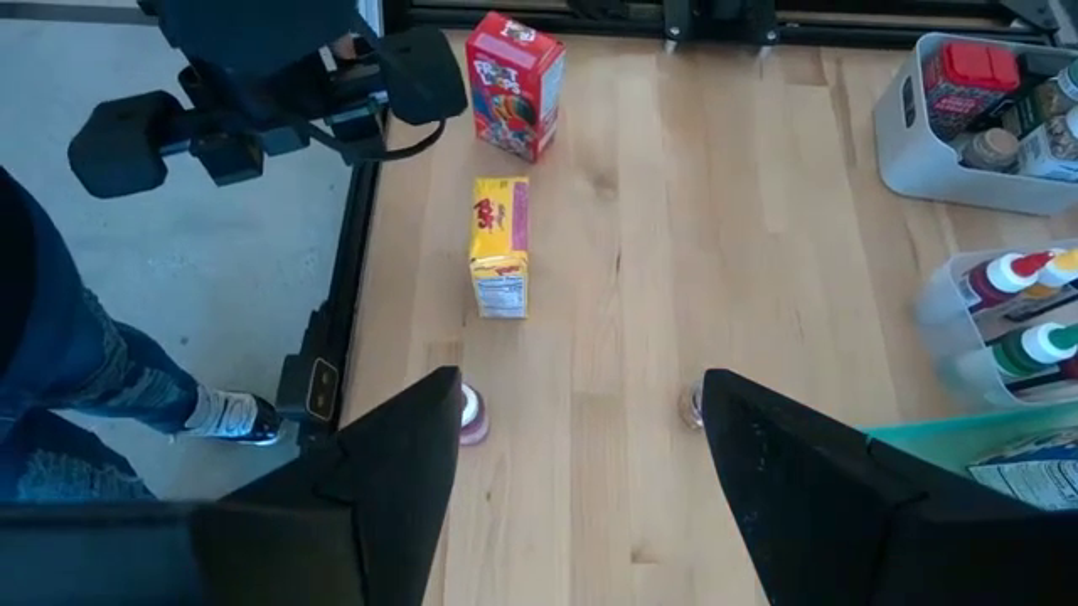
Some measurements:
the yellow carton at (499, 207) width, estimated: 0.038 meters
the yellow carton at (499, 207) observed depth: 0.385 meters
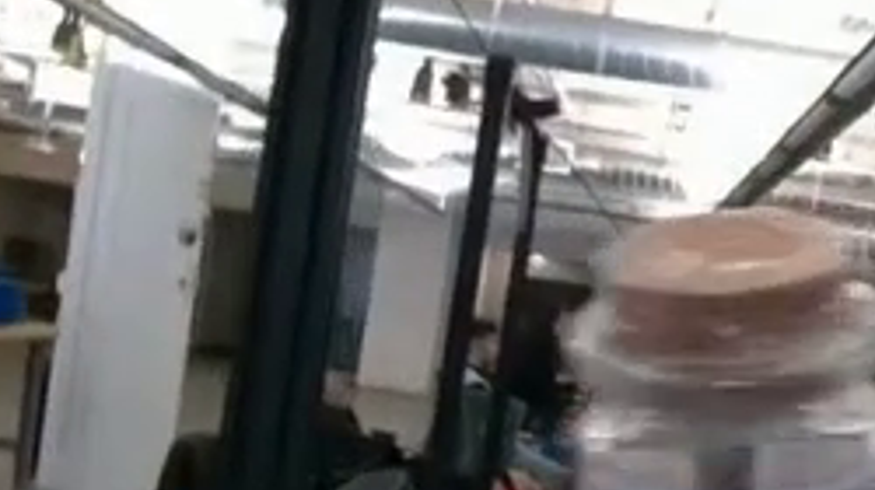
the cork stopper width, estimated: 0.028 meters
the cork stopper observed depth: 0.128 meters
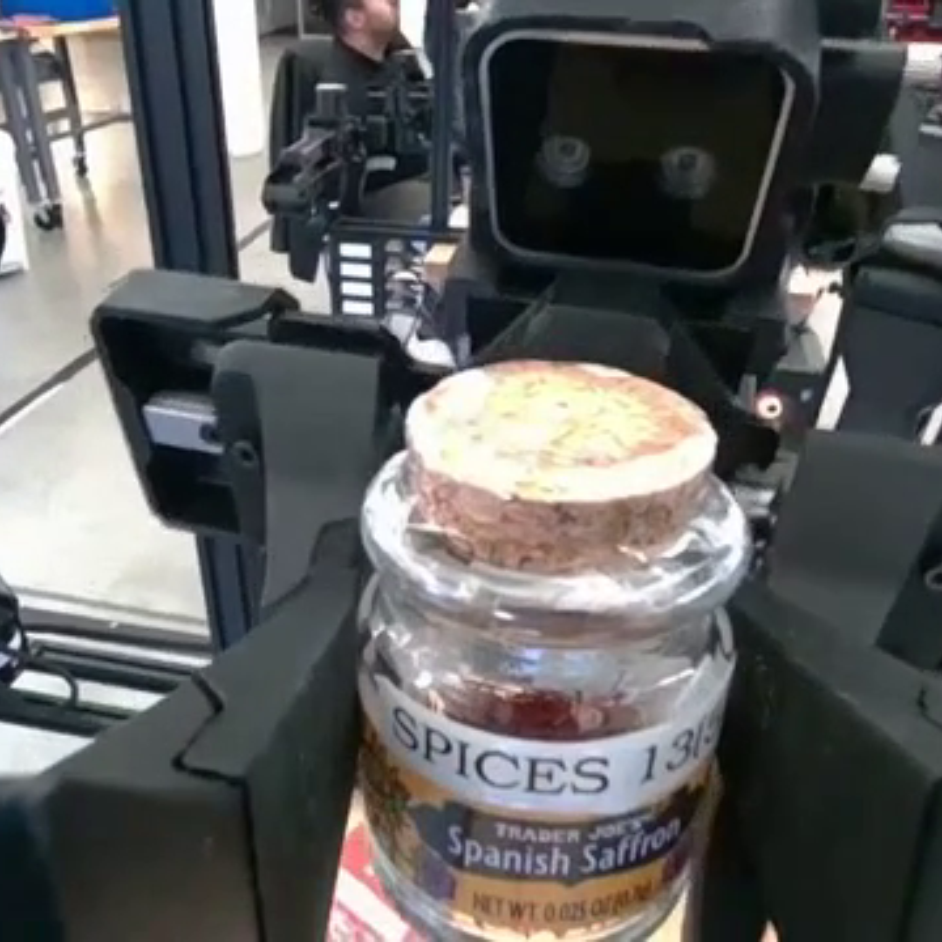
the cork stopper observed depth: 0.080 meters
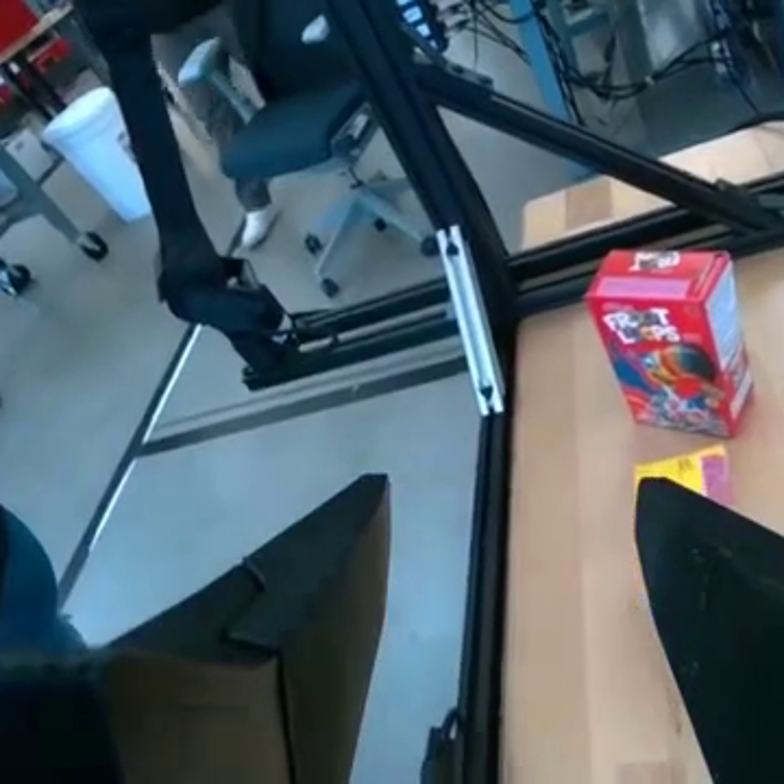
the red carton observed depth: 0.392 meters
